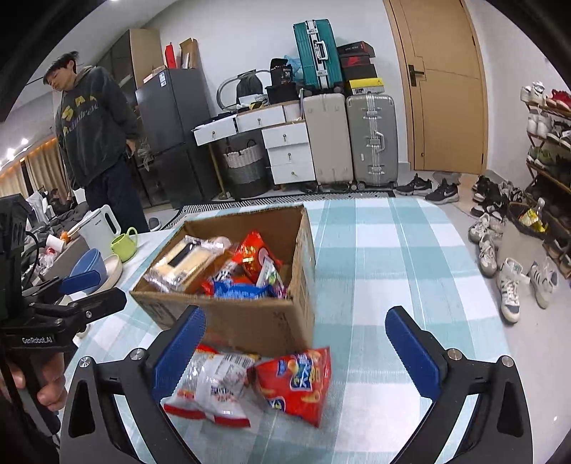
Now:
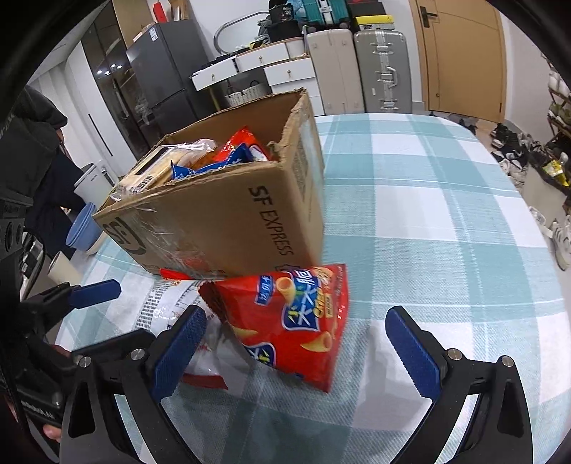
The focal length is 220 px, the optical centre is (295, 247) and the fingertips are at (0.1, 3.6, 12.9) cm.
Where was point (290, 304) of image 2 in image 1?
[295, 375]
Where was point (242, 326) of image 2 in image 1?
[266, 388]
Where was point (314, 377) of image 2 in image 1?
[309, 417]
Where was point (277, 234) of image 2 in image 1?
[287, 333]
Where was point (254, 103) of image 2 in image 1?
[264, 213]
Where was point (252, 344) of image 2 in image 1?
[271, 398]
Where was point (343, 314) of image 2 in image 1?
[327, 379]
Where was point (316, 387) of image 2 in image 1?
[310, 424]
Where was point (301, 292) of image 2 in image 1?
[301, 368]
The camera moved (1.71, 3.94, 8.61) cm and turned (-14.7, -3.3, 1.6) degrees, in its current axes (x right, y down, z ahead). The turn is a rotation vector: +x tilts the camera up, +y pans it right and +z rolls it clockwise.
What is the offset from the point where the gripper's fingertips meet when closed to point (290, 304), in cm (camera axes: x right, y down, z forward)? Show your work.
Same point in image 1: (295, 375)
Lens distortion: noticeable, but triangulation still works here
With the camera's turn undone = (295, 375) rotated by (14.7, 3.3, -1.6) degrees = (310, 308)
Shift in x = 310 − 290 = 20 px
Pixels from centre = 310 − 295 = 15 px
Depth = (focal length × move right − pixels from centre × move ahead) / shift = (220 × 1.71 − 15 × 8.61) / 20 = (376.2 − 129.15) / 20 = 247.05 / 20 = 12.4 cm
Right of the camera = (x − centre x) × depth / focal length = (290 − 295) × 12.4 / 220 = -0.3 cm
Down from the camera = (y − centre y) × depth / focal length = (304 − 247) × 12.4 / 220 = 3.2 cm
From the fingertips = (right, down, depth) − fingertips = (-0.3, 3.2, 12.4) − (0.1, 3.6, 12.9) = (-0.4, -0.4, -0.5) cm
Between the fingers? yes
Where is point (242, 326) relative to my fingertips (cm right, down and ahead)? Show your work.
Same point in image 1: (266, 388)
Lens distortion: noticeable, but triangulation still works here
With the camera's turn undone = (266, 388) rotated by (14.7, 3.3, -1.6) degrees = (284, 318)
Shift in x = 284 − 242 = 42 px
Pixels from centre = 284 − 295 = -11 px
Depth = (focal length × move right − pixels from centre × move ahead) / shift = (220 × 1.71 − (-11) × 8.61) / 42 = (376.2 − (-94.71)) / 42 = 470.91 / 42 = 11.2 cm
Right of the camera ≈ -2.9 cm
Down from the camera ≈ 4.3 cm
From the fingertips = (right, down, depth) − fingertips = (-2.9, 4.3, 11.2) − (0.1, 3.6, 12.9) = (-3.0, 0.7, -1.7) cm
Between the fingers? maybe
